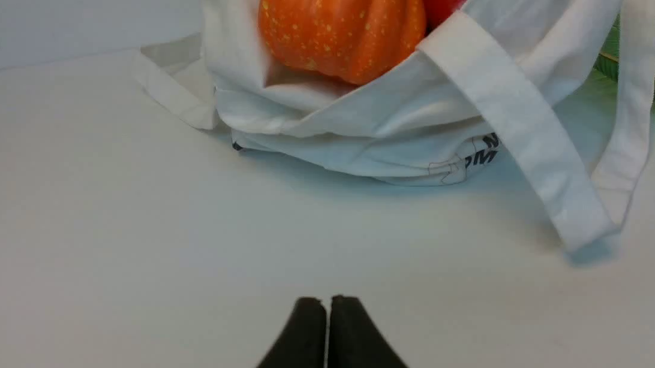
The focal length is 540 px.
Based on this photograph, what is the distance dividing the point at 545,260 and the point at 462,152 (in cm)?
7.5

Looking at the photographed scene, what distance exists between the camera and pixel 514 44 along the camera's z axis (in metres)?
0.266

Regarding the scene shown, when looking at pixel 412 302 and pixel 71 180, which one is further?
pixel 71 180

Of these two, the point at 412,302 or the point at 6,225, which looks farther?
the point at 6,225

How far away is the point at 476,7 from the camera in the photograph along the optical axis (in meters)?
0.252

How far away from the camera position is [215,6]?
30.1 cm

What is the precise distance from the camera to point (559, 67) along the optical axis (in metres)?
0.270

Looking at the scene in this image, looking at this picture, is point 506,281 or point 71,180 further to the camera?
point 71,180

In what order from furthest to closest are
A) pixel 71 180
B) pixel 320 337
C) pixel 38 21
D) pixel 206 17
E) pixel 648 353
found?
pixel 38 21, pixel 71 180, pixel 206 17, pixel 648 353, pixel 320 337

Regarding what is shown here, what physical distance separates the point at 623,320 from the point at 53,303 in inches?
11.65

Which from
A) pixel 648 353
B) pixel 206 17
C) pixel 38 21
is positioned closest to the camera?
pixel 648 353

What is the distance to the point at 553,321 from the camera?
26.7 centimetres

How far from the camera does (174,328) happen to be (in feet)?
0.909

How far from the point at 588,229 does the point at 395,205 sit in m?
0.110

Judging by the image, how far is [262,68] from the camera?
288mm

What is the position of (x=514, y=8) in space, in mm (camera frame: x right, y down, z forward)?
(87, -82, 258)

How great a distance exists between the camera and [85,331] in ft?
0.915

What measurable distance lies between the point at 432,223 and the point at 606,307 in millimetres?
100

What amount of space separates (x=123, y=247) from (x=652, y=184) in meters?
0.324

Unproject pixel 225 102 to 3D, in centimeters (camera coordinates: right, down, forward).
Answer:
(-6.0, -4.8, 32.0)

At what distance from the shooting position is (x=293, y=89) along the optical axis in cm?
28.5

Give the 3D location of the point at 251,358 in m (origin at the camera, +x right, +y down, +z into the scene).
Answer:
(-0.037, 0.085, 0.261)

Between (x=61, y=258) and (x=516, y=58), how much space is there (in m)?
0.277
